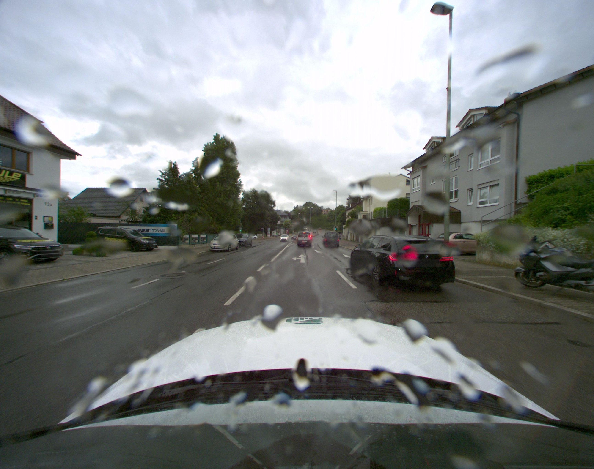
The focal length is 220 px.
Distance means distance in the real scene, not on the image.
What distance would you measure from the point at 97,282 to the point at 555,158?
80.1 ft

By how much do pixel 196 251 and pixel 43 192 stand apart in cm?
963

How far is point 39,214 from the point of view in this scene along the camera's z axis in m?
13.7

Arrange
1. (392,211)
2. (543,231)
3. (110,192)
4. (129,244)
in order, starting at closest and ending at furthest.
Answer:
(543,231) → (129,244) → (392,211) → (110,192)

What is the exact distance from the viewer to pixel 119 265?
10.7 meters

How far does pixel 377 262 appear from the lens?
222 inches

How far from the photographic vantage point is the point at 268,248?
77.0ft

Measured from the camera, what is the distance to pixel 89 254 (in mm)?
13216

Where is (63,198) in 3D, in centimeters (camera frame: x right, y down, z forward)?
(-1591, -229, 1485)

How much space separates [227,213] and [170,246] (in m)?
12.1

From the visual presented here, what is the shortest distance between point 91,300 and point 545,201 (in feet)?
52.5

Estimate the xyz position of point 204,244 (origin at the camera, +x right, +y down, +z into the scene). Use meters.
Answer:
(-10.40, 1.18, 24.03)

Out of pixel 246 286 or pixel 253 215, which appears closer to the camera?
pixel 246 286

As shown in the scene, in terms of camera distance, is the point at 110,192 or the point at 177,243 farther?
the point at 110,192

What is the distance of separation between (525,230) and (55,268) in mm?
19073

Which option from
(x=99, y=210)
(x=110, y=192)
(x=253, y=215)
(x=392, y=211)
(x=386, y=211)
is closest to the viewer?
(x=392, y=211)

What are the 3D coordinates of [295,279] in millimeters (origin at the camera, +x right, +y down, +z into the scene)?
(-187, 1526, 7393)

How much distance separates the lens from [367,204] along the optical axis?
4749 cm

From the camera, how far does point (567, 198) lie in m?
8.31

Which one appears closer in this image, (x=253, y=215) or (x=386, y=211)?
(x=386, y=211)

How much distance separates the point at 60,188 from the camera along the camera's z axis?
14.9 metres

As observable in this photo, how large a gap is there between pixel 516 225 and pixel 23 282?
17.8 meters

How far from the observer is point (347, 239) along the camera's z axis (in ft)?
155
